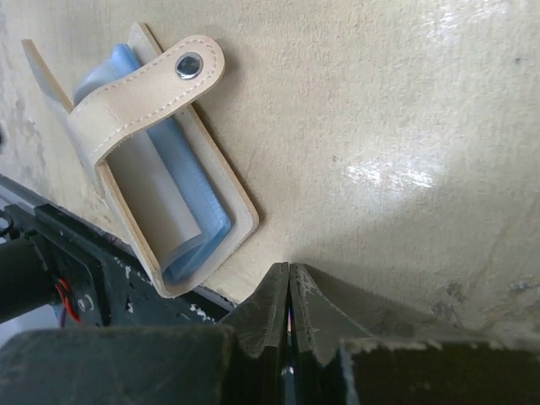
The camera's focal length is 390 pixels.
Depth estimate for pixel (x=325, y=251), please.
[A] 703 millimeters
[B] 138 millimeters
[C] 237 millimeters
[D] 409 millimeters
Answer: [B]
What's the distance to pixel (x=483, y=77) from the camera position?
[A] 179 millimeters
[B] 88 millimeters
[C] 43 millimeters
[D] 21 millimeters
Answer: [B]
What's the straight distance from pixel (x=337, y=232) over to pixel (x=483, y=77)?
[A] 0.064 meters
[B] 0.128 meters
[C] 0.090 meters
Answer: [A]
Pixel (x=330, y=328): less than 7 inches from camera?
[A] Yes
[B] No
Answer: [A]
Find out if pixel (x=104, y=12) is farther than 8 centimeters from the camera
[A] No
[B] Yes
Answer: [B]
